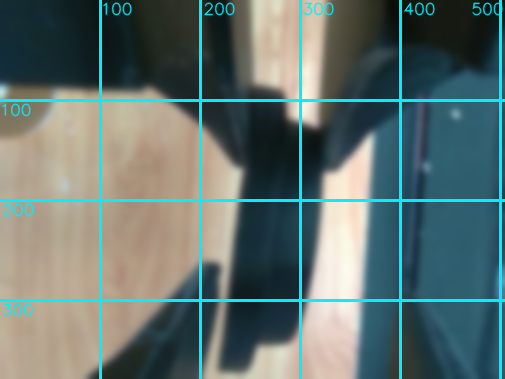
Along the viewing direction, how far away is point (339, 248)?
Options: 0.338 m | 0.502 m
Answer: 0.338 m
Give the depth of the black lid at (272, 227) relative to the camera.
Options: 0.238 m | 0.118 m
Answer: 0.118 m
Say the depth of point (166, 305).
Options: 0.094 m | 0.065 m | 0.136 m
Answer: 0.094 m
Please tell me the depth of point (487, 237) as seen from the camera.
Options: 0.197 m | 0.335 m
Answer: 0.335 m
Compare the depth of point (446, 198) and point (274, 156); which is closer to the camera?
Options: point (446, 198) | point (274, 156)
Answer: point (274, 156)
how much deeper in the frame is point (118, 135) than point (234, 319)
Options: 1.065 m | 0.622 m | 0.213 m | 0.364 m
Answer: 0.213 m
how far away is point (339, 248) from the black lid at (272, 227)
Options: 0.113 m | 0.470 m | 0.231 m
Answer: 0.231 m
